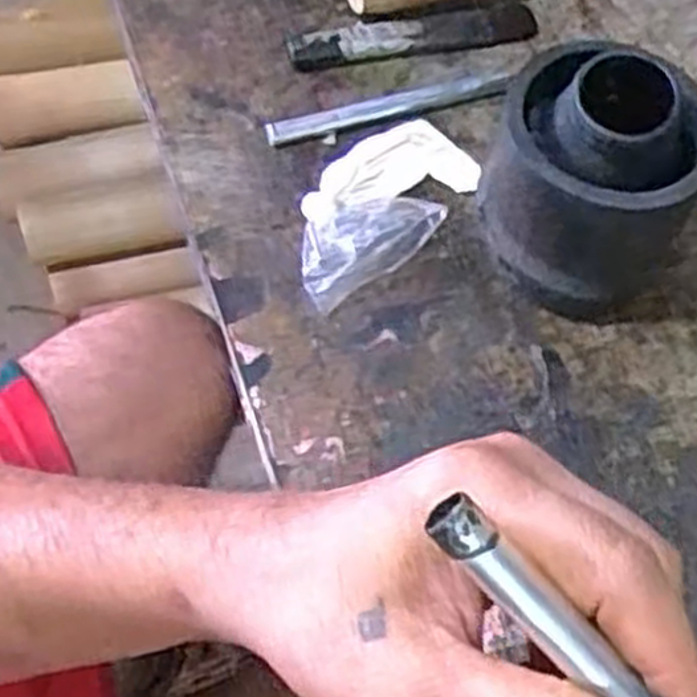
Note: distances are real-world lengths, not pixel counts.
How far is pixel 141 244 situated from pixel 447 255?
0.549m

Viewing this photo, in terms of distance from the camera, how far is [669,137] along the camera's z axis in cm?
45.1

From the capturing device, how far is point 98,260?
1039 mm

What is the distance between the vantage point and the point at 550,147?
47.2 centimetres

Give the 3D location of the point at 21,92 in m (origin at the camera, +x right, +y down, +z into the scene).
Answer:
(-0.340, -0.271, 1.098)

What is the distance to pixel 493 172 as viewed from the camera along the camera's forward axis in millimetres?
507

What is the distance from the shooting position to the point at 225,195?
56.1 centimetres

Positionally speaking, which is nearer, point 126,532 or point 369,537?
point 369,537

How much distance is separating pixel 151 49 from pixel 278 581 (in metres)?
0.421

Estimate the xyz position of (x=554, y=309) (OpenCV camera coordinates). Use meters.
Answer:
(0.111, -0.021, 0.539)

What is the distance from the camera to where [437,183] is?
0.573m

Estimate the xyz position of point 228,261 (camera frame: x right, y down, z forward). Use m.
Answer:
(-0.063, -0.047, 0.548)

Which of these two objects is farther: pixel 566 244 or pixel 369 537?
pixel 566 244

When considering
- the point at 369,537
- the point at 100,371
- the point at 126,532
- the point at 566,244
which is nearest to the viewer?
the point at 369,537

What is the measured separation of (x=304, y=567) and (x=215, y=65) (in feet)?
1.356

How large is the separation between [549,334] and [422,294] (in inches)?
2.77

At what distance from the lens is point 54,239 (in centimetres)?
102.0

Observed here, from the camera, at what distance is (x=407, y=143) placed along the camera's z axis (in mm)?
570

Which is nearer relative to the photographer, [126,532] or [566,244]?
[126,532]

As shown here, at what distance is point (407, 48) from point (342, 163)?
0.101m

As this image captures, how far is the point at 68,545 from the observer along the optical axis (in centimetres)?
31.3

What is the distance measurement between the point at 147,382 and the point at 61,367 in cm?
4.5

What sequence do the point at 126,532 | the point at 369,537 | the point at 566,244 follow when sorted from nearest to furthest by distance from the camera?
the point at 369,537 < the point at 126,532 < the point at 566,244
